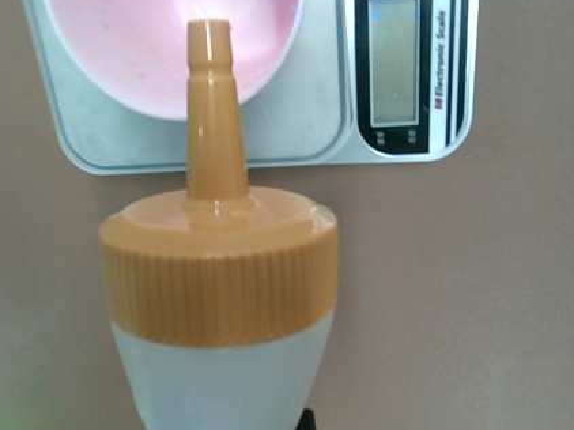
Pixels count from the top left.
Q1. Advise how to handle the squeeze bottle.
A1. Grip the body gently, without squeezing.

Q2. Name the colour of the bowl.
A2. The bowl is pink.

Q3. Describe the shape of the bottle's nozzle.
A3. The nozzle is a long, narrow cone that tapers towards its tip.

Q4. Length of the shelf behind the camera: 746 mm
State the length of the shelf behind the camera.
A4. The shelf behind the camera is 746 mm long.

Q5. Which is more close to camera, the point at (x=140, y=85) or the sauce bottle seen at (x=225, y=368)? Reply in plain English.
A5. Comparing the point at (x=140, y=85) with the sauce bottle seen at (x=225, y=368), the nearer to the camera is the sauce bottle seen at (x=225, y=368).

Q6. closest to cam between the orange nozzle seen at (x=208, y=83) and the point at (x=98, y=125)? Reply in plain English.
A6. Between the orange nozzle seen at (x=208, y=83) and the point at (x=98, y=125), the one that comes first in depth is the orange nozzle seen at (x=208, y=83).

